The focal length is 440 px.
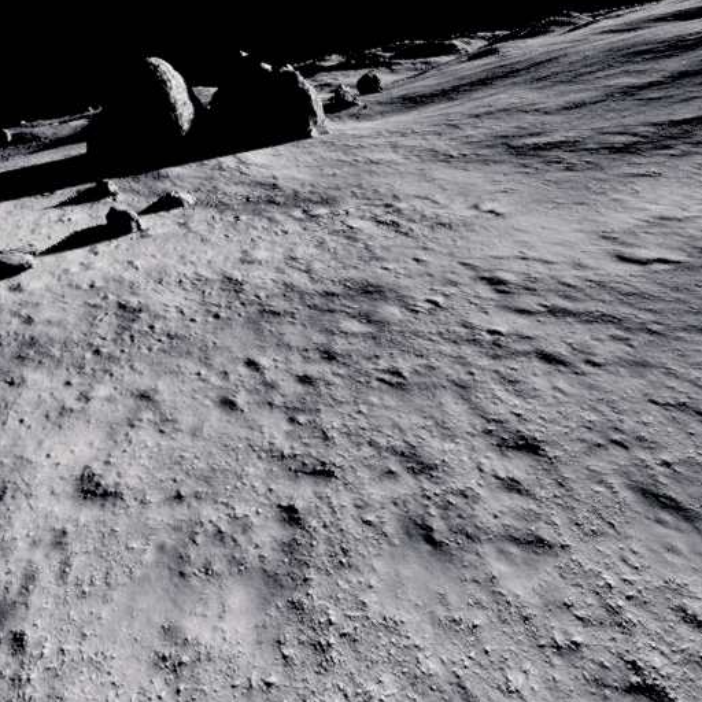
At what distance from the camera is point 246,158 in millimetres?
35842

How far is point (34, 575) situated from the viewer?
7.71 metres

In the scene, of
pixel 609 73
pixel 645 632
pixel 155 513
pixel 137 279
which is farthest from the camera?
pixel 609 73

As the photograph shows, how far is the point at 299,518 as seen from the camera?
7.98 metres

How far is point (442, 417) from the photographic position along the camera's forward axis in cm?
962

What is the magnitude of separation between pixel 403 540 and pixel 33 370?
11595 millimetres

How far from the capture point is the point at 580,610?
5946 millimetres

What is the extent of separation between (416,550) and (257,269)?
45.5 ft

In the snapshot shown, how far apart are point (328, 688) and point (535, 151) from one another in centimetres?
3105

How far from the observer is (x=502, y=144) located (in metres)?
31.1

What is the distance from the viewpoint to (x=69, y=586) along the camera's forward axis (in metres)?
7.46

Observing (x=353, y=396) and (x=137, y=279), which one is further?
(x=137, y=279)

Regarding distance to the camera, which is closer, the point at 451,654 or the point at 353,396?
the point at 451,654

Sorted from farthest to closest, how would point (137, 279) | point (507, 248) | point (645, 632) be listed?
1. point (137, 279)
2. point (507, 248)
3. point (645, 632)

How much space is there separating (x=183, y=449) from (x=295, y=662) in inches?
206

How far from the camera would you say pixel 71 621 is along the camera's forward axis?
6956mm

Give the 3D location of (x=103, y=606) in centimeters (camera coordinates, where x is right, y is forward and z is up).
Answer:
(-381, 709, -398)

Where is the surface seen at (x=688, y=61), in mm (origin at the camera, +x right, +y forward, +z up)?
(31270, 38518, 26757)

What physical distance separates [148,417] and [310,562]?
586cm

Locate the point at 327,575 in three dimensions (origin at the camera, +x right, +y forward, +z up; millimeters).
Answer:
(-357, 7012, -3580)

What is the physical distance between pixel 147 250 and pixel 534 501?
19551mm

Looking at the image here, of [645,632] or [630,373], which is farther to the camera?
[630,373]

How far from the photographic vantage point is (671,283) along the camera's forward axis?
41.6ft
